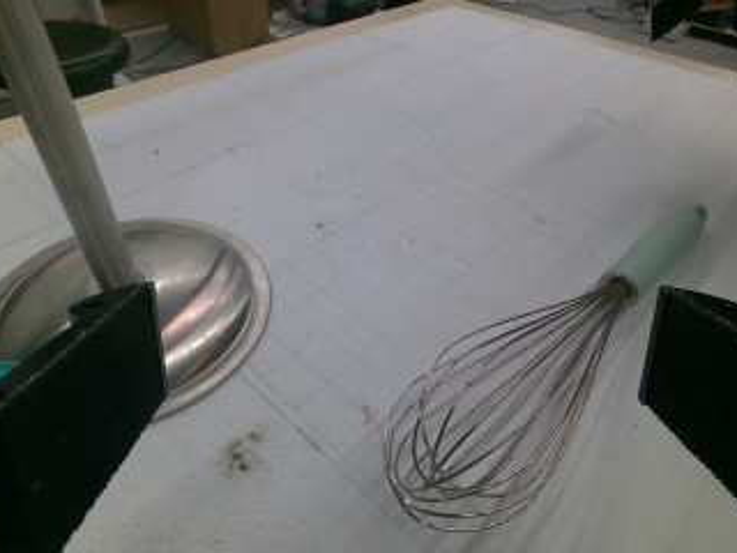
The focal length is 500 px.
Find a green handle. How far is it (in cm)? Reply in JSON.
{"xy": [673, 236], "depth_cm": 29.0}
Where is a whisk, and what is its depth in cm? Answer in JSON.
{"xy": [482, 420], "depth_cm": 22.0}
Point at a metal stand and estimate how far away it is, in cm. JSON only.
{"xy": [203, 268], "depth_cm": 27.6}
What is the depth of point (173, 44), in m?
2.291
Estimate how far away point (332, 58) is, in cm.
53.3
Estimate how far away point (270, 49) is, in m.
0.549
